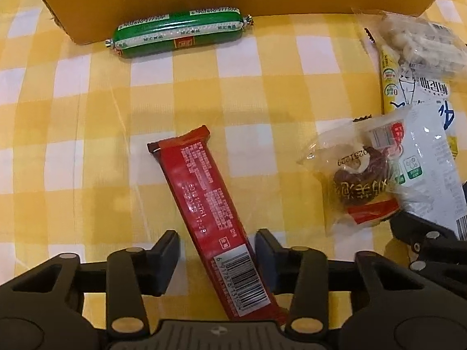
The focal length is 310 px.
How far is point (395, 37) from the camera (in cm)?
17.7
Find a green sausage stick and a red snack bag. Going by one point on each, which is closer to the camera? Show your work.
Green sausage stick: at (222, 24), depth ≈ 18.0 cm
Red snack bag: at (197, 187), depth ≈ 15.8 cm
Depths: 15.8 < 18.0
Answer: red snack bag
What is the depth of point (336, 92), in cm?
18.9
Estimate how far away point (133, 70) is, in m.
0.190
